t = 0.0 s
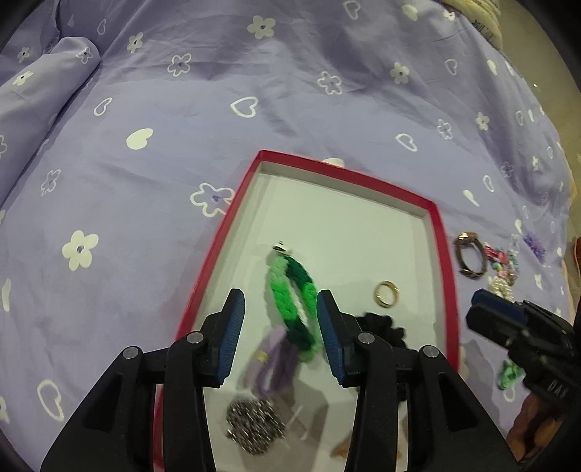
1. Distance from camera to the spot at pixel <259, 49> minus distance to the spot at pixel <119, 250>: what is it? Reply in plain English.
Depth-wise, the spot at pixel <259, 49> exceeds the spot at pixel <119, 250> by 3.4 inches.
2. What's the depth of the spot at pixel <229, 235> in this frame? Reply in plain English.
The depth at the spot at pixel <229, 235> is 7.0 inches.
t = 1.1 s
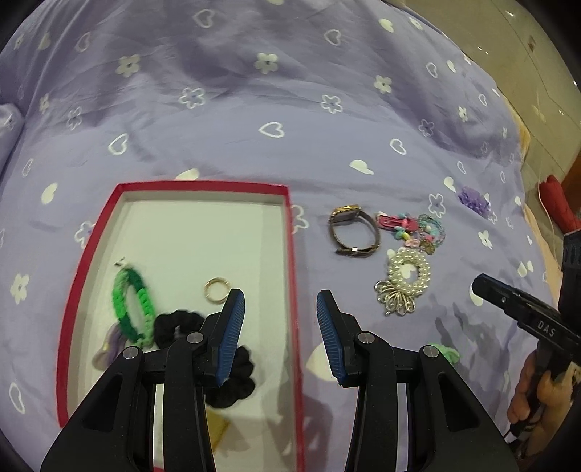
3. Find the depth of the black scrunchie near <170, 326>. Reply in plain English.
The estimated depth of the black scrunchie near <170, 326> from the camera is 5.9 inches.
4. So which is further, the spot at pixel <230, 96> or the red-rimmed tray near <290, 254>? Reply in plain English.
Given the spot at pixel <230, 96> and the red-rimmed tray near <290, 254>, the farther one from the lens is the spot at pixel <230, 96>.
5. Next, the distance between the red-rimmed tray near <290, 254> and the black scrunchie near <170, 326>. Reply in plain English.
In the real scene, the red-rimmed tray near <290, 254> and the black scrunchie near <170, 326> are separated by 4.7 inches, point to point.
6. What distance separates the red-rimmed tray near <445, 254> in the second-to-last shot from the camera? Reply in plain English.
The red-rimmed tray near <445, 254> in the second-to-last shot has a depth from the camera of 7.2 inches.
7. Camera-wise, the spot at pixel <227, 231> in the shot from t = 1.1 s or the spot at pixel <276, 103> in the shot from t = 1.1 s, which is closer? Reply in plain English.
In the comparison between the spot at pixel <227, 231> in the shot from t = 1.1 s and the spot at pixel <276, 103> in the shot from t = 1.1 s, the closer to the camera is the spot at pixel <227, 231> in the shot from t = 1.1 s.
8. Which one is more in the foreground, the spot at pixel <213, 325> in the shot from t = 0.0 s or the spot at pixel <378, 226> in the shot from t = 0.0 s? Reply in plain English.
In the depth comparison of the spot at pixel <213, 325> in the shot from t = 0.0 s and the spot at pixel <378, 226> in the shot from t = 0.0 s, the closer one is the spot at pixel <213, 325> in the shot from t = 0.0 s.
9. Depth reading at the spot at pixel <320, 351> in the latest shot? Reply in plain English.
The distance between the camera and the spot at pixel <320, 351> in the latest shot comes out to 6.7 inches.
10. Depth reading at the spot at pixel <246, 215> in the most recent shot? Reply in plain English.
The range from the camera to the spot at pixel <246, 215> in the most recent shot is 9.7 inches.
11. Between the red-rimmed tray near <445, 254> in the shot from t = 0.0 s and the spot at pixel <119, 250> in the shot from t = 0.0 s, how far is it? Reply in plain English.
The distance separating the spot at pixel <119, 250> in the shot from t = 0.0 s and the red-rimmed tray near <445, 254> in the shot from t = 0.0 s is roughly 12.1 inches.
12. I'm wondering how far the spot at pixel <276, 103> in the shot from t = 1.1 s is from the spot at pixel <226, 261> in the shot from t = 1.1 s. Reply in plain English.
The 3D distance between the spot at pixel <226, 261> in the shot from t = 1.1 s and the spot at pixel <276, 103> in the shot from t = 1.1 s comes to 11.1 inches.
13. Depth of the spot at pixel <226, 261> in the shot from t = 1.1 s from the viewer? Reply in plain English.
The estimated depth of the spot at pixel <226, 261> in the shot from t = 1.1 s from the camera is 8.4 inches.
